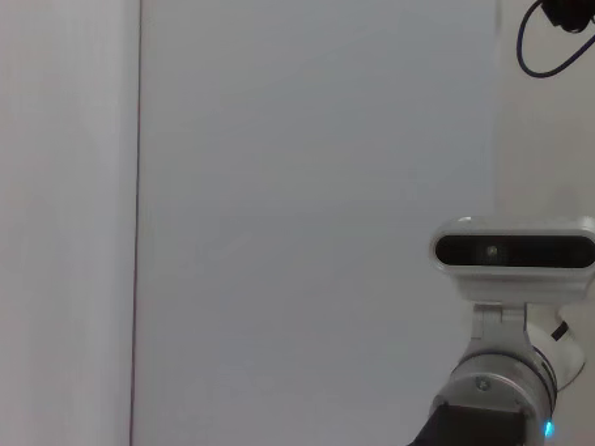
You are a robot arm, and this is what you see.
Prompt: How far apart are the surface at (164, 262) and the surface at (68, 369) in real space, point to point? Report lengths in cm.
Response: 17

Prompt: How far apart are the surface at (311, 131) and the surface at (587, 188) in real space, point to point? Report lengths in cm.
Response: 76

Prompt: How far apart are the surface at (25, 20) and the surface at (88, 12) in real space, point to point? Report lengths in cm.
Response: 11

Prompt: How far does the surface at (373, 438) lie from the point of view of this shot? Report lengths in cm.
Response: 80

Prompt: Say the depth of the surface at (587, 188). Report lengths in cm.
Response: 140

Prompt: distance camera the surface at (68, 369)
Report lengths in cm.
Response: 74

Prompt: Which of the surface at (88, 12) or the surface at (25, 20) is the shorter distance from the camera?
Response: surface at (25, 20)

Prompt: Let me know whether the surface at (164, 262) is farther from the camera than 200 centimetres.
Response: No.

